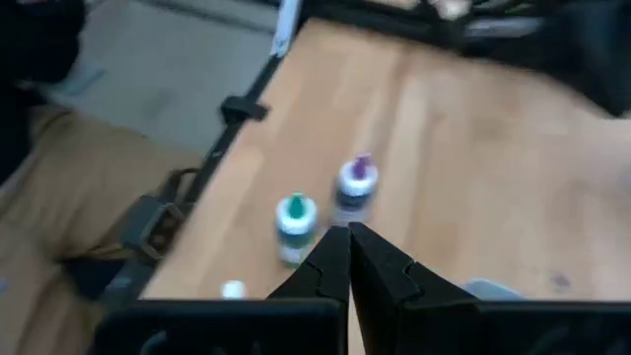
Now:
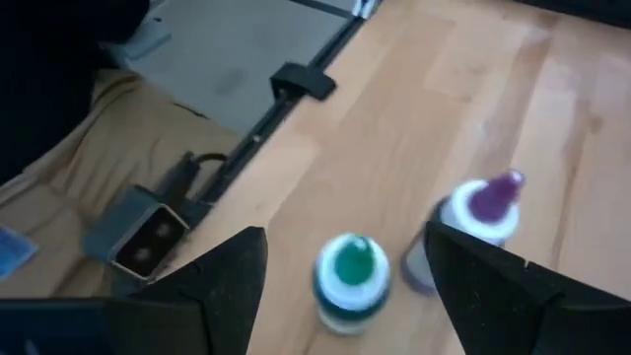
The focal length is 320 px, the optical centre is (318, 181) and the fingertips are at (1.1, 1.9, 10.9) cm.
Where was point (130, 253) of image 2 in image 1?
[151, 239]
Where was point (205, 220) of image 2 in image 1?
[191, 214]
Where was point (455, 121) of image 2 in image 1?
[353, 128]
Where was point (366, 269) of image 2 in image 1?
[303, 206]
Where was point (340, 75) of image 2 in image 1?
[271, 100]
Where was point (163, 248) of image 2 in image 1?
[169, 235]
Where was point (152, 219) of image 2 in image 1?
[163, 214]
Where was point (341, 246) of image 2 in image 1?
[288, 198]
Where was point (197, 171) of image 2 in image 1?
[179, 181]
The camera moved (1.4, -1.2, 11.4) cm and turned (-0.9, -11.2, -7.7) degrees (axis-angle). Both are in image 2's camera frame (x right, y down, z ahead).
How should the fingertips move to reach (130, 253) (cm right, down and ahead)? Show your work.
In image 1: (151, 239)
Lens distortion: small
With the camera's turn undone = (151, 239) rotated by (0.9, 11.2, 7.7) degrees = (219, 212)
Disparity in x = 219 - 130 = 89 px
Pixels from centre = 219 - 318 = -99 px
Depth = (focal length * move right - pixels from centre * move ahead) / disparity = (320 * 1.4 - (-99) * 11.4) / 89 = (448 - (-1128.6)) / 89 = 1576.6 / 89 = 17.7 cm
Right of the camera: about -10.5 cm
Down from the camera: about 4.1 cm
Offset = (right, down, depth) - fingertips = (-10.5, 4.1, 17.7) - (1.1, 1.9, 10.9) = (-11.6, 2.2, 6.8) cm
If I closed now, would that point be between the fingertips? no
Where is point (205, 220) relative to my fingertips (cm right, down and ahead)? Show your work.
In image 1: (191, 214)
Lens distortion: small
With the camera's turn undone = (191, 214) rotated by (0.9, 11.2, 7.7) degrees = (256, 195)
Disparity in x = 256 - 205 = 51 px
Pixels from centre = 256 - 318 = -62 px
Depth = (focal length * move right - pixels from centre * move ahead) / disparity = (320 * 1.4 - (-62) * 11.4) / 51 = (448 - (-706.8)) / 51 = 1154.8 / 51 = 22.6 cm
Right of the camera = (x - centre x) * depth / focal length = (205 - 318) * 22.6 / 320 = -8.0 cm
Down from the camera = (y - centre y) * depth / focal length = (220 - 181) * 22.6 / 320 = 2.8 cm
Offset = (right, down, depth) - fingertips = (-8.0, 2.8, 22.6) - (1.1, 1.9, 10.9) = (-9.1, 0.9, 11.7) cm
If I closed now, would that point be between the fingertips? no
